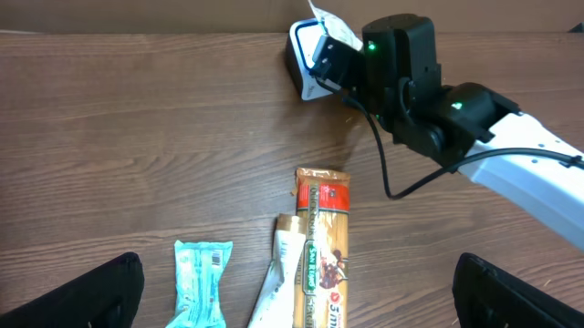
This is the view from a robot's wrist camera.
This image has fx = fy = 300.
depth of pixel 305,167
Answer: roughly 54.0 cm
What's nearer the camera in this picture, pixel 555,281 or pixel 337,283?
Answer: pixel 337,283
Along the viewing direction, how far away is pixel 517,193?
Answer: roughly 26.7 cm
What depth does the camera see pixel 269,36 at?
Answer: roughly 61.6 cm
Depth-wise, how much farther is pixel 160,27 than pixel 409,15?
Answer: roughly 25.3 cm
